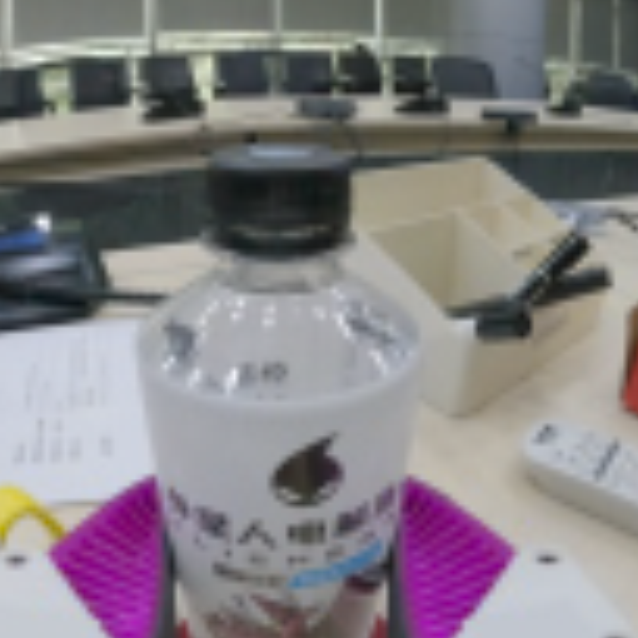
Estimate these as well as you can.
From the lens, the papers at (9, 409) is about 32.3 cm away.
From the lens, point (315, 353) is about 9.8 cm away.
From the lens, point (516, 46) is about 386.2 cm away.
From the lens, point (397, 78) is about 566.1 cm away.
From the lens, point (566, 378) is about 38.5 cm away.
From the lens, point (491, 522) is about 26.4 cm away.
